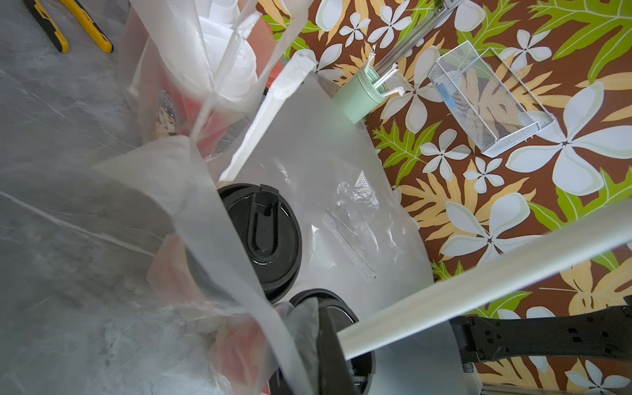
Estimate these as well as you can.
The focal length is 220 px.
Is the black lid at 260,211 inside 5 cm of the manipulator's finger tips?
Nope.
